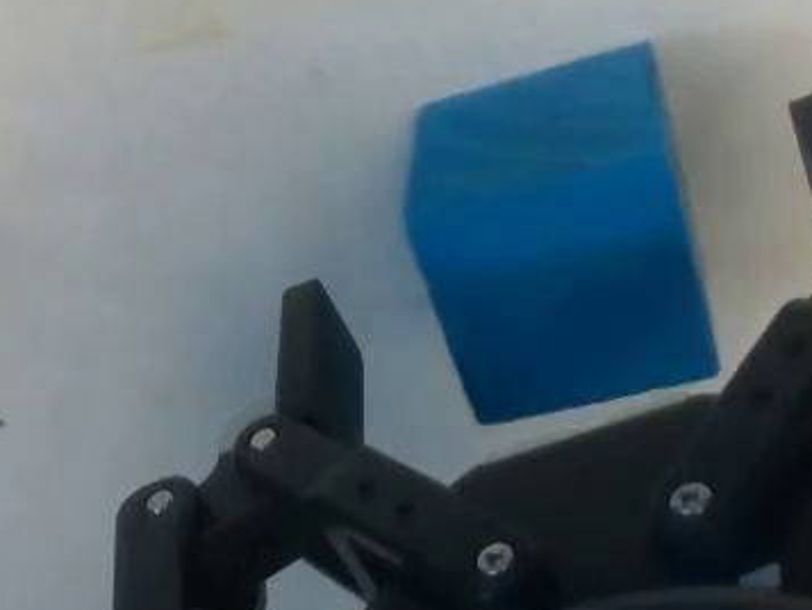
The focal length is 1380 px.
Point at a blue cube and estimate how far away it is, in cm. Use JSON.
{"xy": [560, 228], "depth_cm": 24.3}
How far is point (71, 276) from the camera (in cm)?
31.8
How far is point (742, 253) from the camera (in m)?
0.303
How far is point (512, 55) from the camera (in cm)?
28.0
